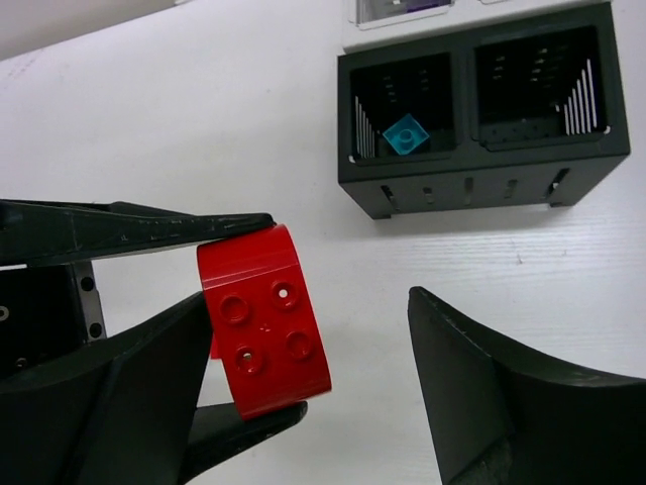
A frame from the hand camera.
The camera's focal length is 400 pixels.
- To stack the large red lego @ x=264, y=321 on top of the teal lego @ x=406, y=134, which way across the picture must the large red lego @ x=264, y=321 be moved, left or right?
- Right.
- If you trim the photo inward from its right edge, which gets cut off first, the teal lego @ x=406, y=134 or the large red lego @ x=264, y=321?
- The teal lego.
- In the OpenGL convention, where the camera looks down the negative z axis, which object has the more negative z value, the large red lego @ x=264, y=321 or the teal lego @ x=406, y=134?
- The teal lego.
